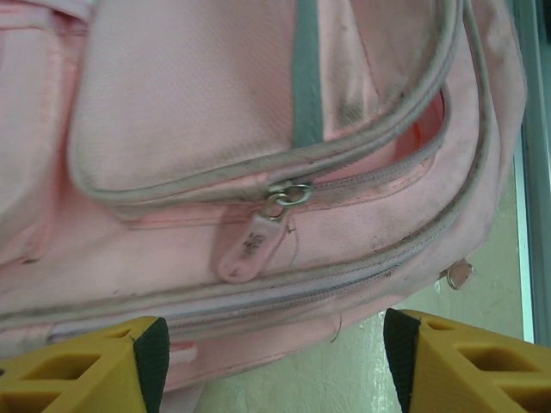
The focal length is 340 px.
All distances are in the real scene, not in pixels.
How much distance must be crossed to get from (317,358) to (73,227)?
149mm

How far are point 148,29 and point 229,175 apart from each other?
3.14 inches

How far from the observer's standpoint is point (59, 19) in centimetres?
15.3

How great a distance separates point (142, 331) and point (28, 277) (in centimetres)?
7.7

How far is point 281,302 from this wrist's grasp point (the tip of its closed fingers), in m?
0.036

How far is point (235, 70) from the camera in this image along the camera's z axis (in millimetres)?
129

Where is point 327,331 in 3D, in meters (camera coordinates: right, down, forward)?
(0.026, 0.060, 0.158)

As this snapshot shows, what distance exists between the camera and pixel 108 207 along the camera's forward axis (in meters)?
0.120

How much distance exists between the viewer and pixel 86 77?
0.133 m

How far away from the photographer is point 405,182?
0.433ft

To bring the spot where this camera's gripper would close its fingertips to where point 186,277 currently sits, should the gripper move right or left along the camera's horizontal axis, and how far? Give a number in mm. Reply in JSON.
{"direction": "left", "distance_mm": 34}

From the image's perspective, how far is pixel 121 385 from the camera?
6.8 cm

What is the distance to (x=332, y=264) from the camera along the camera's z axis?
12.7 cm

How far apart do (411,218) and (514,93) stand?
4.04 inches

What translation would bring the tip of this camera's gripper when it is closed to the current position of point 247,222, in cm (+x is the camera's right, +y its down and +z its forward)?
(-1.0, -2.8, 3.1)

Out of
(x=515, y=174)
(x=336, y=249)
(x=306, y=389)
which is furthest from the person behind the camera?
(x=515, y=174)

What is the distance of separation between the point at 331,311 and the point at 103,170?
105 mm

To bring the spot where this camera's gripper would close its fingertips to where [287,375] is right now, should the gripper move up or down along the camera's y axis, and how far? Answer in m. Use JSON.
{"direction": "down", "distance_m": 0.065}

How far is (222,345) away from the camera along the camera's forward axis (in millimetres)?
149

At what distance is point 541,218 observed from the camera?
249mm

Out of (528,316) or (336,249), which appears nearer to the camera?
(336,249)

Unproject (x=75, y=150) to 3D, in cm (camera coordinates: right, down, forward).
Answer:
(-7.2, -2.0, 12.2)

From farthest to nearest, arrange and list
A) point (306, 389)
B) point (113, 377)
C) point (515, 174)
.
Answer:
point (515, 174) → point (306, 389) → point (113, 377)

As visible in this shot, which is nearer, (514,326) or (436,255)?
(436,255)

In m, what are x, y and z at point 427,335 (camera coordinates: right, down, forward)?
(0.034, 0.029, 0.073)

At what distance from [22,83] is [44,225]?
0.060 metres

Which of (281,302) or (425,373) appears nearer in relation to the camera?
(425,373)
